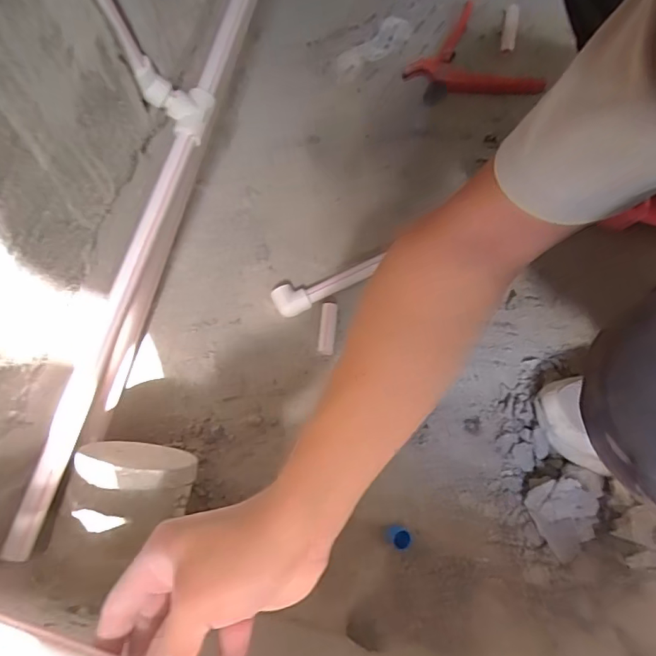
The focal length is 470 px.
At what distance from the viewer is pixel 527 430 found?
1.884 ft

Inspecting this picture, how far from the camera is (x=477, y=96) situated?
74.4 cm

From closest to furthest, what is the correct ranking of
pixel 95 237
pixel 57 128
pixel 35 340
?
1. pixel 57 128
2. pixel 35 340
3. pixel 95 237

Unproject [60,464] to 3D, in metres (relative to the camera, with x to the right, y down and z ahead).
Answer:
(-0.231, 0.118, 0.408)

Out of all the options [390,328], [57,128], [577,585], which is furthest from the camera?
[577,585]

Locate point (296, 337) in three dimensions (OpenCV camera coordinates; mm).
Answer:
(-42, 13, 626)

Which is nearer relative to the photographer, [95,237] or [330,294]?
[95,237]

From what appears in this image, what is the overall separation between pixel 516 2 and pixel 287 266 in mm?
588

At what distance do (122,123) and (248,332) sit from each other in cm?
28.6

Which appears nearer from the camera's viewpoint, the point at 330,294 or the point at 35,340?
the point at 35,340

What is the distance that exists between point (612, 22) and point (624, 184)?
0.086m

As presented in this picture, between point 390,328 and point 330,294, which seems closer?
point 390,328

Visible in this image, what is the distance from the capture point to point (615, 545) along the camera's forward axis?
1.720 ft

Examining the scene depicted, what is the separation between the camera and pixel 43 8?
0.327m

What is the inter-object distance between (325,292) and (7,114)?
0.385 meters

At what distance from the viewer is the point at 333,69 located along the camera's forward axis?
28.17 inches

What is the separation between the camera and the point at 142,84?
463 mm

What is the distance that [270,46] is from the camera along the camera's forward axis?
34.10 inches

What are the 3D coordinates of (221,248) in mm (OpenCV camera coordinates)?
(-145, -108, 646)

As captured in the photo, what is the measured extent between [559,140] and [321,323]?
0.399 meters

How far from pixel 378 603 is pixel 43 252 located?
49.5 centimetres

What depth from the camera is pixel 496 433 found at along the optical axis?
0.588 meters

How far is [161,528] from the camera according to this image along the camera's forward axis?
0.980 ft
